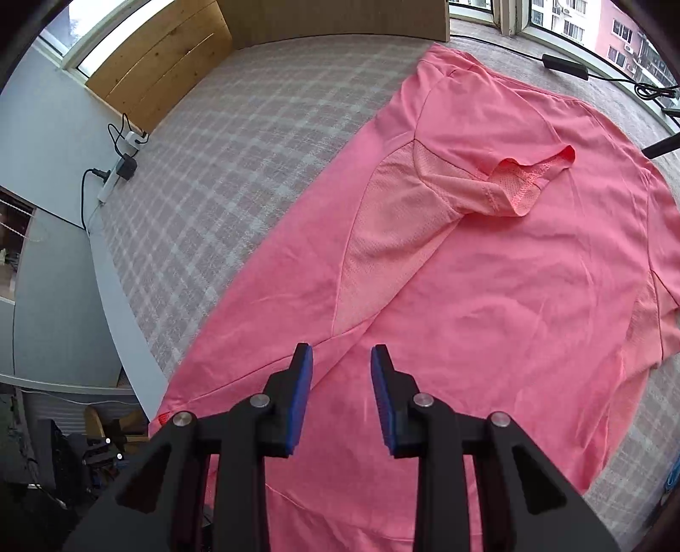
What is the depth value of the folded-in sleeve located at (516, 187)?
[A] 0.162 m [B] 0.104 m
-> A
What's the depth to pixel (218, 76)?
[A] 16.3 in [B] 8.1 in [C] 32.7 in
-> A
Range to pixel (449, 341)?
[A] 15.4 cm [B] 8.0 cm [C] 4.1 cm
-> A
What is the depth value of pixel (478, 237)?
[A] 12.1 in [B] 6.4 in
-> B
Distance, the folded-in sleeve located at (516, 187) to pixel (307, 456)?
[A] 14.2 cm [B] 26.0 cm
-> B
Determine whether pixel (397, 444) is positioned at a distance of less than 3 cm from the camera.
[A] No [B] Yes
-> A
